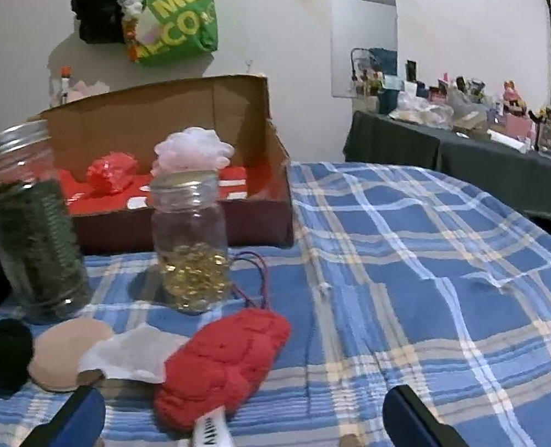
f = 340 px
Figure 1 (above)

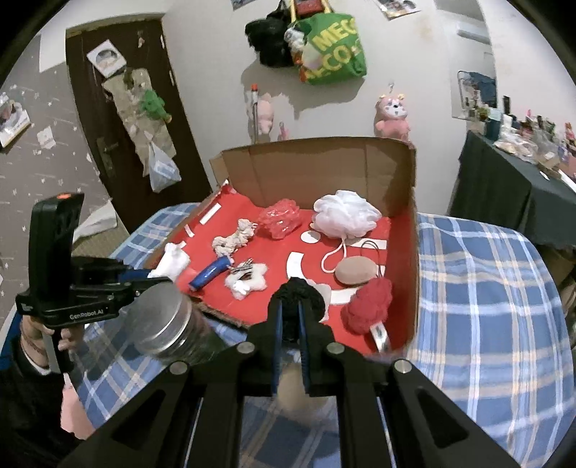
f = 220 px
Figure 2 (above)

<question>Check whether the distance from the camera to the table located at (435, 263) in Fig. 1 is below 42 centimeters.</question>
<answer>yes</answer>
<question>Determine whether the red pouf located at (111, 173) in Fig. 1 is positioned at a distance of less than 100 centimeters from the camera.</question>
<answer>yes</answer>
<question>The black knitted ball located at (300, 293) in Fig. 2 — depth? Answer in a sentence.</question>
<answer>The distance between the camera and the black knitted ball located at (300, 293) in Fig. 2 comes out to 12.8 centimeters.</answer>
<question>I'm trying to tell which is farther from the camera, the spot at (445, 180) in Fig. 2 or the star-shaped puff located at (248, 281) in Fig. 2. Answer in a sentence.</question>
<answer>Between the spot at (445, 180) in Fig. 2 and the star-shaped puff located at (248, 281) in Fig. 2, the more distant from the lens is the spot at (445, 180) in Fig. 2.</answer>
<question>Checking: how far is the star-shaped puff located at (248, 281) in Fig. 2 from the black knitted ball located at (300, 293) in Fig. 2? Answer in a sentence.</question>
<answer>The direct distance between the star-shaped puff located at (248, 281) in Fig. 2 and the black knitted ball located at (300, 293) in Fig. 2 works out to 16.7 centimeters.</answer>
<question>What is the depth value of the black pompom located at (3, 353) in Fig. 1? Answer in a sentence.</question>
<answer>The distance from the camera to the black pompom located at (3, 353) in Fig. 1 is 11.8 centimeters.</answer>
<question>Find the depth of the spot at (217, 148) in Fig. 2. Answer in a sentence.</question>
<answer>The distance between the camera and the spot at (217, 148) in Fig. 2 comes out to 146.6 centimeters.</answer>
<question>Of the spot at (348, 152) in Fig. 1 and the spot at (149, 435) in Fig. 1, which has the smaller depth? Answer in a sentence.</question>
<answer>The spot at (348, 152) in Fig. 1 and the spot at (149, 435) in Fig. 1 differ in depth, and the closer of them is the spot at (149, 435) in Fig. 1.</answer>
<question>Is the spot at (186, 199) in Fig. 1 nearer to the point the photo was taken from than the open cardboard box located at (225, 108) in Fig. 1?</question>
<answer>yes</answer>
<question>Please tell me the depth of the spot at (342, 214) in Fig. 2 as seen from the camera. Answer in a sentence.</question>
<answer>The estimated depth of the spot at (342, 214) in Fig. 2 from the camera is 28.9 centimeters.</answer>
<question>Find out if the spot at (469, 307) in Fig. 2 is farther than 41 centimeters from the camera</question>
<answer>no</answer>
